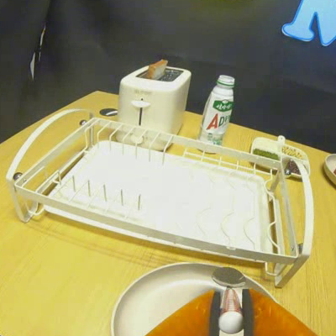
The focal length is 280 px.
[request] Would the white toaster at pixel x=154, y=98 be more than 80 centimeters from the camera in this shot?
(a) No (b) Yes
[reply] a
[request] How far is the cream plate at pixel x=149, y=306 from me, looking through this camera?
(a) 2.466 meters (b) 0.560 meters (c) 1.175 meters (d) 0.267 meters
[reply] d
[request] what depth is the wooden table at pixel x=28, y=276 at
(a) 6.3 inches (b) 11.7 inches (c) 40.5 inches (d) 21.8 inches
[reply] b
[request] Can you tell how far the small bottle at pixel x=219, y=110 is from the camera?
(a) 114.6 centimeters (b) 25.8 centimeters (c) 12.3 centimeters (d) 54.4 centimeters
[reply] d
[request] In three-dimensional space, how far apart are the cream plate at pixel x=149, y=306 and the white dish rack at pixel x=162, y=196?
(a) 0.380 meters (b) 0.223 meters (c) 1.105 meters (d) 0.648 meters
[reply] b
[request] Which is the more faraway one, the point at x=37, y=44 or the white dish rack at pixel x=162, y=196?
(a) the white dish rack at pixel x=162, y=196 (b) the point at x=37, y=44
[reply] b
